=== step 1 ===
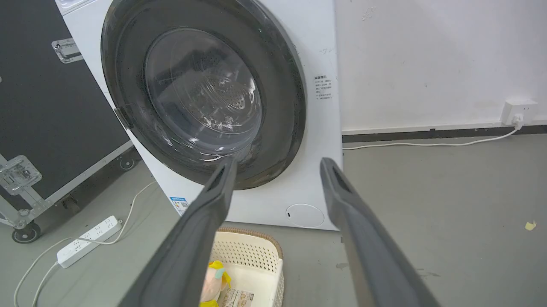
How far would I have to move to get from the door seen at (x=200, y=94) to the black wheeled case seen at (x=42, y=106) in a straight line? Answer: Approx. 88.9 centimetres
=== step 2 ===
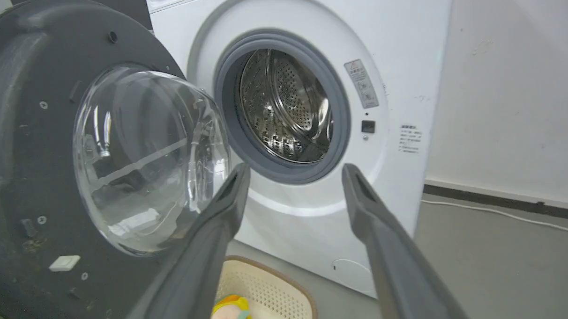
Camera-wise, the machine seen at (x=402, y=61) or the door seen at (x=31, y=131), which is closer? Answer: The door
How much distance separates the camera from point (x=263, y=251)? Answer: Approx. 76.6 centimetres
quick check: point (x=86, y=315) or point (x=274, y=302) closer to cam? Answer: Point (x=86, y=315)
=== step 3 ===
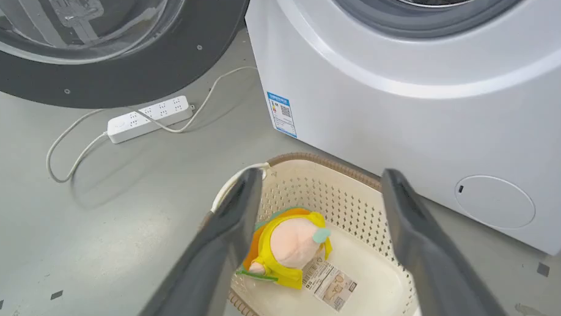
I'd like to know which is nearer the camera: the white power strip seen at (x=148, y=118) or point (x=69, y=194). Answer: Point (x=69, y=194)
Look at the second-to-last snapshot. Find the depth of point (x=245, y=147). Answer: Approx. 60.7 centimetres
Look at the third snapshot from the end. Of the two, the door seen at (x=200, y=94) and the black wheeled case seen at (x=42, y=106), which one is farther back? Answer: The black wheeled case
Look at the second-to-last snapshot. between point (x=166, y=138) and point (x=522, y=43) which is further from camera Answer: Point (x=522, y=43)
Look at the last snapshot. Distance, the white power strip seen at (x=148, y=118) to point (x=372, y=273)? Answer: Approx. 75.2 centimetres
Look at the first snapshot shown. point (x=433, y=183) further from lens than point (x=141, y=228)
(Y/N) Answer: N
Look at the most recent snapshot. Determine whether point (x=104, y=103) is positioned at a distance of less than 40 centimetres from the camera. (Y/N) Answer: N
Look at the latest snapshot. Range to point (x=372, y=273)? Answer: Approx. 47.4 centimetres
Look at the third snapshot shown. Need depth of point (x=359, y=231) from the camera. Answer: Approx. 50.1 centimetres
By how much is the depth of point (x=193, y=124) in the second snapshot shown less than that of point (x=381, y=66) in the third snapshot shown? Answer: 5.9 centimetres
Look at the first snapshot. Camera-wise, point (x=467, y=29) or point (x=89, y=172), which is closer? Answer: Point (x=467, y=29)
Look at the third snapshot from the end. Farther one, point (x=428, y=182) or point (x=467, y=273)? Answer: Point (x=428, y=182)
